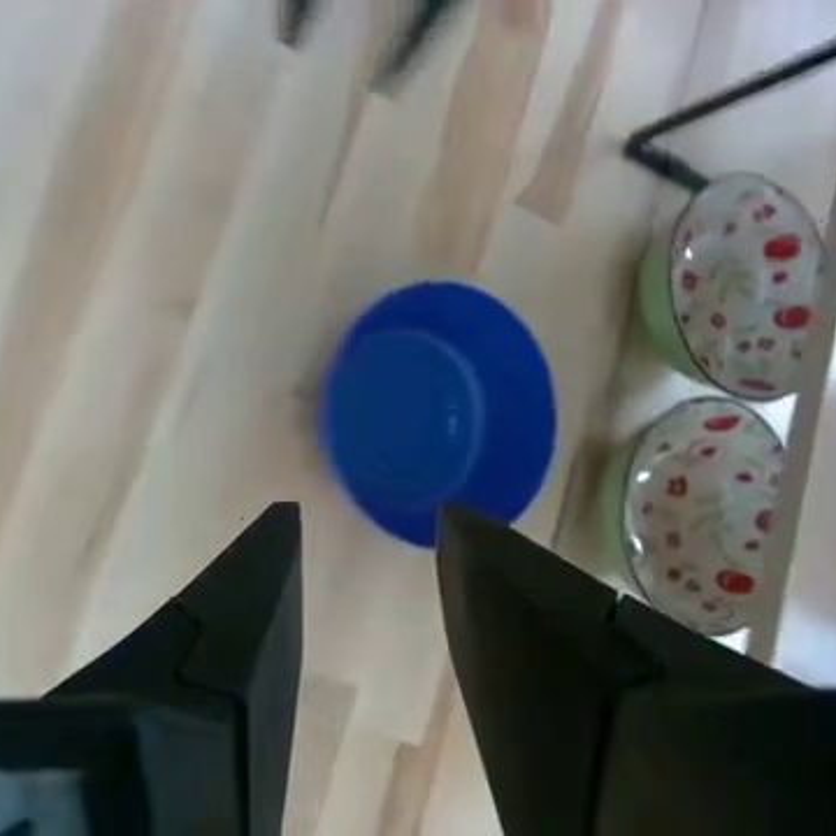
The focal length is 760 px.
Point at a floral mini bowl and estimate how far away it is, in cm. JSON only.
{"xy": [732, 268], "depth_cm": 43.7}
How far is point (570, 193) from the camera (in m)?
0.42
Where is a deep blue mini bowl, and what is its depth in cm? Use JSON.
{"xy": [440, 402], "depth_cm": 38.4}
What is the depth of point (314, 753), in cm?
35.2
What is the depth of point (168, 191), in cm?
34.0
